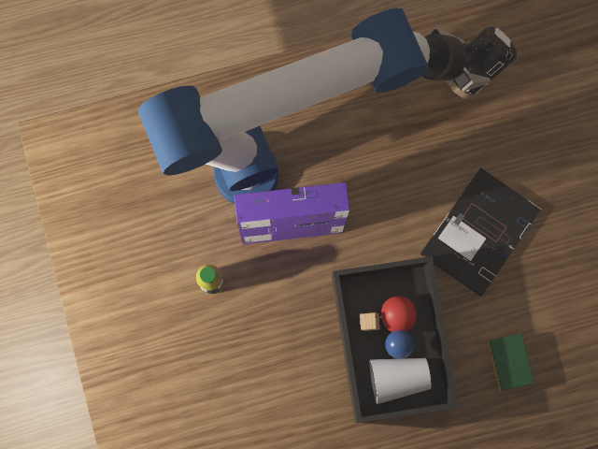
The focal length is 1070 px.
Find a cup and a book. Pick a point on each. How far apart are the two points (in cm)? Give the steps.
Cup: at (398, 378), depth ≈ 208.4 cm
Book: at (480, 231), depth ≈ 220.8 cm
Difference in the image plane ≈ 33.7 cm
Depth difference = 220.8 − 208.4 = 12.4 cm
Straight-line distance = √(difference in the image plane² + depth difference²) = √(33.7² + 12.4²) = 35.9 cm
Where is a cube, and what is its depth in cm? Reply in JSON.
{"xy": [369, 322], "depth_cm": 211.8}
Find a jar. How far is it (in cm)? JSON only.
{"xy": [486, 57], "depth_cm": 205.9}
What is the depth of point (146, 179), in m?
2.230
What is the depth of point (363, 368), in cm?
216.8
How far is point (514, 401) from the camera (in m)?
2.164
